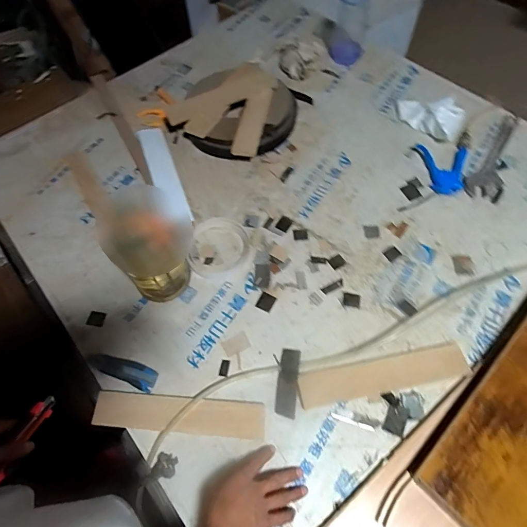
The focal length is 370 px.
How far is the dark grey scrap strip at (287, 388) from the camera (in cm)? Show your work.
Opposite edges: (290, 348), (284, 417)
Actual span ~ 12.2 cm
Span in pixels = sqrt((290 - 284)**2 + (417 - 348)**2) = 69 px
Distance = focal length * actual span / span in pixels = 370 * 12.2 / 69 = 65.4 cm
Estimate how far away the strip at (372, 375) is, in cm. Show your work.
Opposite edges: (298, 393), (465, 358)
Actual span ~ 30.2 cm
Span in pixels = sqrt((465 - 298)**2 + (393 - 358)**2) = 171 px
Distance = focal length * actual span / span in pixels = 370 * 30.2 / 171 = 65.3 cm
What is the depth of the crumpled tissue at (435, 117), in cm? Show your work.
Opposite edges: (398, 118), (466, 115)
Actual span ~ 17.4 cm
Span in pixels = sqrt((466 - 398)**2 + (118 - 115)**2) = 68 px
Distance = focal length * actual span / span in pixels = 370 * 17.4 / 68 = 94.7 cm
